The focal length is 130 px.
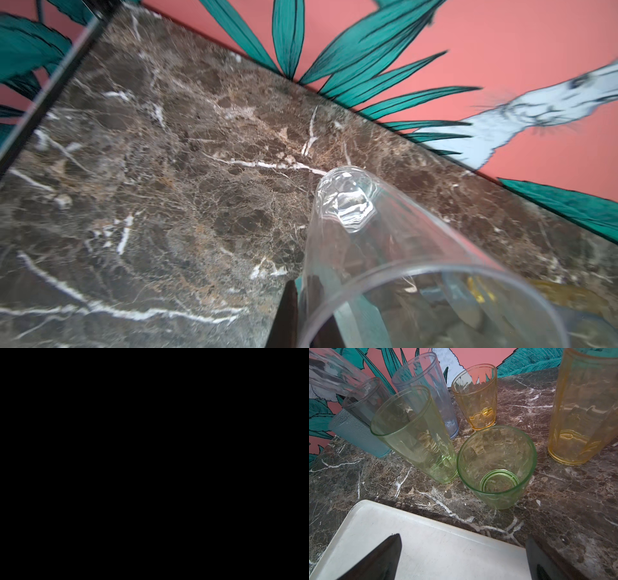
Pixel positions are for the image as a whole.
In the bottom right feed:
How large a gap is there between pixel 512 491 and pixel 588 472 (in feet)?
0.498

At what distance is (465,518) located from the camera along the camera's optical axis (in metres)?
0.208

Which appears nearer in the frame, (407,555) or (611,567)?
(611,567)

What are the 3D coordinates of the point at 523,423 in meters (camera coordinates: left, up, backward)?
(-0.123, 0.077, -0.268)

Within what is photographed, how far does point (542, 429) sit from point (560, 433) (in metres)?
0.088

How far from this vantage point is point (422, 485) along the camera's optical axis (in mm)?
267

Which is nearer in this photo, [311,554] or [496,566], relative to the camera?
[496,566]

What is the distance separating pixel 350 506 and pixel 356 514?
45mm

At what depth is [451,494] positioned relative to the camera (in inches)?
9.33

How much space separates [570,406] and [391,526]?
310 mm

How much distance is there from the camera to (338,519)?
11.45 inches

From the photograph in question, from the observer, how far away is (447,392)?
240 mm

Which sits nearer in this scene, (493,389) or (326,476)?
(493,389)

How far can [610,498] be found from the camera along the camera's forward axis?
16.6cm

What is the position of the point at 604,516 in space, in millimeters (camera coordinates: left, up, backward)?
(-172, -59, -159)

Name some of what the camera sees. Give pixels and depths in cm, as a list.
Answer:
- short green plastic tumbler (496, 468): 22.6 cm
- brown veined marble tabletop (579, 508): 17.0 cm
- flat cream tray (439, 548): 19.3 cm
- pale teal tumbler (359, 436): 29.1 cm

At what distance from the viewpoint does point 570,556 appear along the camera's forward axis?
15.0 centimetres

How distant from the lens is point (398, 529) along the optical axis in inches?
9.03
